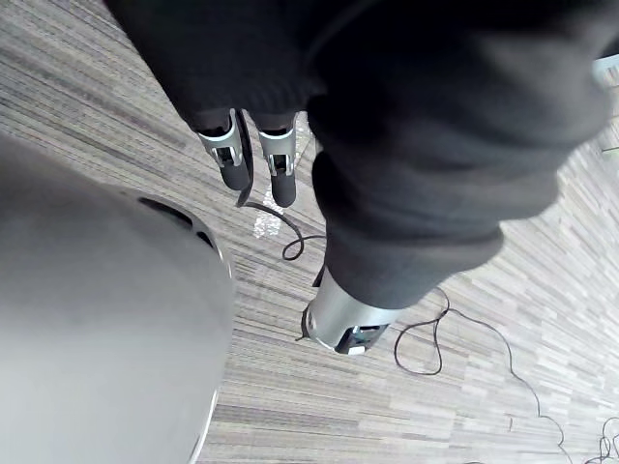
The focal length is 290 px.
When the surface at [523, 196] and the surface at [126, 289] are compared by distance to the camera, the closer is the surface at [523, 196].
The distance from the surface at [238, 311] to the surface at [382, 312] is 0.604m.
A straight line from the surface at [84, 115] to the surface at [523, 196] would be 0.712m long.
